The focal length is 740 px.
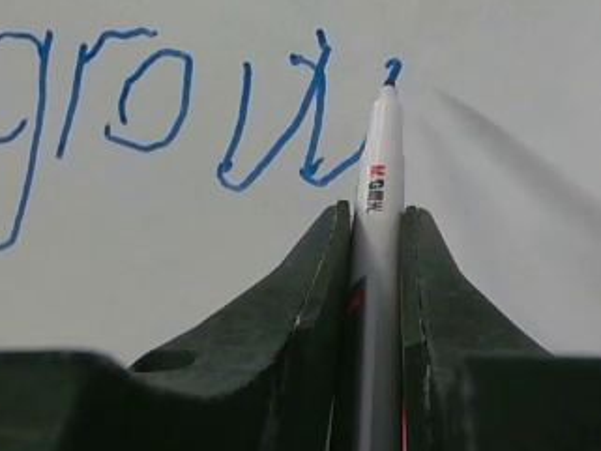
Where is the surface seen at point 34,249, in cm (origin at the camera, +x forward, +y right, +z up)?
(26.8, -9.0, -0.7)

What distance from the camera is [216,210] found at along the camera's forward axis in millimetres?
241

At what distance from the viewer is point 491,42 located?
0.630 ft

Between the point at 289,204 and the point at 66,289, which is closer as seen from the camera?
the point at 289,204

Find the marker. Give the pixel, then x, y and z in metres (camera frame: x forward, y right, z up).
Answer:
(386, 161), at (0.163, 0.019, 0.014)

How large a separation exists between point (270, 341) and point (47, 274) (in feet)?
0.661

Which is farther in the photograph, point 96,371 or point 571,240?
point 571,240

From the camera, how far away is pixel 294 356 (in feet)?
0.271

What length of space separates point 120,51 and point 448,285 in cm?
15.8

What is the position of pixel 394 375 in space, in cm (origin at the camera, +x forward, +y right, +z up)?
(11.7, 1.5, -2.3)

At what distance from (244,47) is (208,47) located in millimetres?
11

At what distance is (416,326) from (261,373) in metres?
0.024

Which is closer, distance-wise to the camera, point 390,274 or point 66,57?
point 390,274

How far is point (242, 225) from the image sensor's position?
0.240 m

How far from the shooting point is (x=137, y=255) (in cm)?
25.6

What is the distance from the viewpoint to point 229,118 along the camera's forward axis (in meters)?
0.226

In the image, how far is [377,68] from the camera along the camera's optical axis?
0.205 m

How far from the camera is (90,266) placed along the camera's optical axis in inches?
10.37
